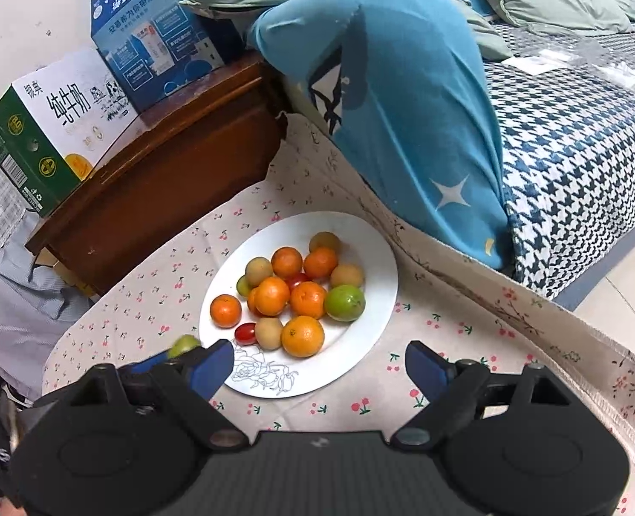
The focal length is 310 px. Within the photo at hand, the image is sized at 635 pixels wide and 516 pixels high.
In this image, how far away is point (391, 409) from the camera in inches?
7.97

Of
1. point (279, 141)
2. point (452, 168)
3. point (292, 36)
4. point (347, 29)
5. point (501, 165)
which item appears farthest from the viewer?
point (279, 141)

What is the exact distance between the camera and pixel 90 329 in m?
0.400

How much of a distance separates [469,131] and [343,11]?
9.3 centimetres

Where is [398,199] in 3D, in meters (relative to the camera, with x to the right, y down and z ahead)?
(0.053, -0.038, 0.201)

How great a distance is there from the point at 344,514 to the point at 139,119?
0.647m

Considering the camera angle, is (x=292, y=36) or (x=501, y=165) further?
(x=292, y=36)

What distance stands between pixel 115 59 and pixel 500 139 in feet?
2.239

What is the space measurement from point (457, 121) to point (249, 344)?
0.245 meters

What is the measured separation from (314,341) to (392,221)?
0.353 feet

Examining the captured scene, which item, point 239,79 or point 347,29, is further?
point 239,79

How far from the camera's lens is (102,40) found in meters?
0.414

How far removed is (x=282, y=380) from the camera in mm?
238

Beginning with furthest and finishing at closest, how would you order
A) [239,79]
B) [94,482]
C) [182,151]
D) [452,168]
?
[182,151] > [239,79] > [452,168] > [94,482]

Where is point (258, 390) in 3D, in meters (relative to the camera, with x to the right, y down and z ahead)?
(-0.048, 0.106, 0.236)

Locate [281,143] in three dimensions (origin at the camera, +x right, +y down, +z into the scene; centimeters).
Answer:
(-5.0, -15.9, 41.9)

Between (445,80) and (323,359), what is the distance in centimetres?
20.7

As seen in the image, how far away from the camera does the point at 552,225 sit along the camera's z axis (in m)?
0.237

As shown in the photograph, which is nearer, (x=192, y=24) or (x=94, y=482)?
(x=94, y=482)

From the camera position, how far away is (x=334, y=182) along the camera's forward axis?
13.05 inches

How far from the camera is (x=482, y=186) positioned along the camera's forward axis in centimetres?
17.5

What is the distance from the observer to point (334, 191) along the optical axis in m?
0.337

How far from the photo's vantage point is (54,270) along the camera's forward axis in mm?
543
